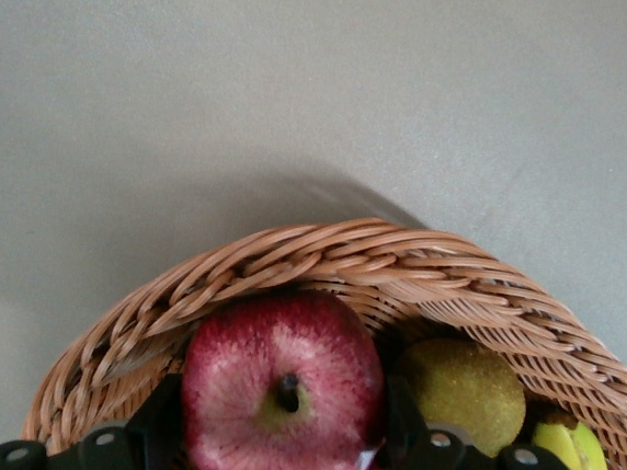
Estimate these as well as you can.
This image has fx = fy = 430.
Need depth of the dark-red apple located at <284, 407> from the camera. (in centimetres) Answer: 13.4
Distance from camera to point <622, 185>: does it exceed 10 cm? Answer yes or no. Answer: yes
Point <139, 328> vs point <603, 60>, which is nearer the lens? Answer: point <139, 328>
How far off is point <527, 171> from whoever took this picture (centimetres)? Answer: 20.4
Estimate depth: point <550, 196>. (in centimetres) Answer: 20.9
Point <93, 210> is how far from the camera (centimetres)? Answer: 19.0
Is point <557, 156> less than 46 cm away from where the picture was taken? Answer yes or no. Answer: yes
